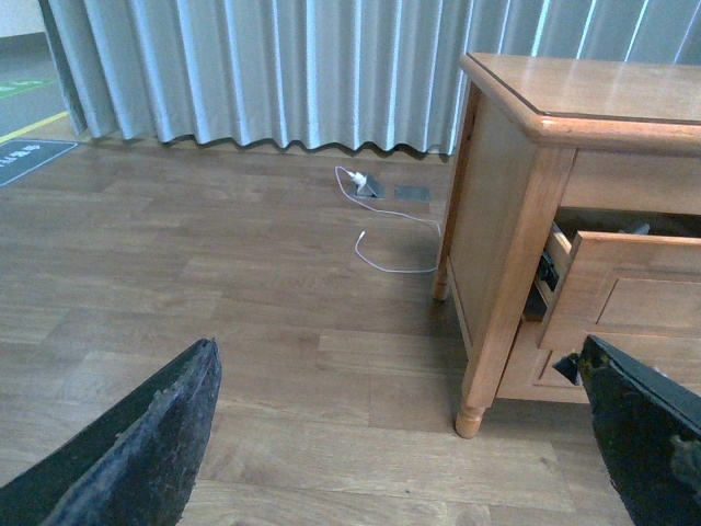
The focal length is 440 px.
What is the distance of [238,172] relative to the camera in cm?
159.5

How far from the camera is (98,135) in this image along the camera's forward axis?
1.789m

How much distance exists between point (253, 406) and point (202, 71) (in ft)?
4.544

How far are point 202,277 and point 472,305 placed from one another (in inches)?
26.08

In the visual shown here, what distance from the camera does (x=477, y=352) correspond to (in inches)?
23.54

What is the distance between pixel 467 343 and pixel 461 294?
103 mm

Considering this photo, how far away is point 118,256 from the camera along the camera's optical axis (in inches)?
43.51

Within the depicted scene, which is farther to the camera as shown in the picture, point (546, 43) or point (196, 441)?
point (546, 43)

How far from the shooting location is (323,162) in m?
1.710

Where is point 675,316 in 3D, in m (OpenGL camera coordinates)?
(0.365, -0.052, -0.486)

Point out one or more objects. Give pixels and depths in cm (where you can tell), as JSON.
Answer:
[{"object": "nightstand", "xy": [516, 207], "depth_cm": 46.3}, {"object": "thin white cable", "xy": [383, 210]}]

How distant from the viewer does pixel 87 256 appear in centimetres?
110.0

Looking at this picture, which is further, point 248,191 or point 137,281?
point 248,191

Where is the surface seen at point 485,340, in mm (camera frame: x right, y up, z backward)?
(175, -91, -563)

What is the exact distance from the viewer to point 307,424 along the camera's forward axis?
2.337ft

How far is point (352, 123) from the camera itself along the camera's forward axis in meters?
1.710

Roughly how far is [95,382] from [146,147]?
4.266 ft

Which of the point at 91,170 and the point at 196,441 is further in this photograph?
the point at 91,170
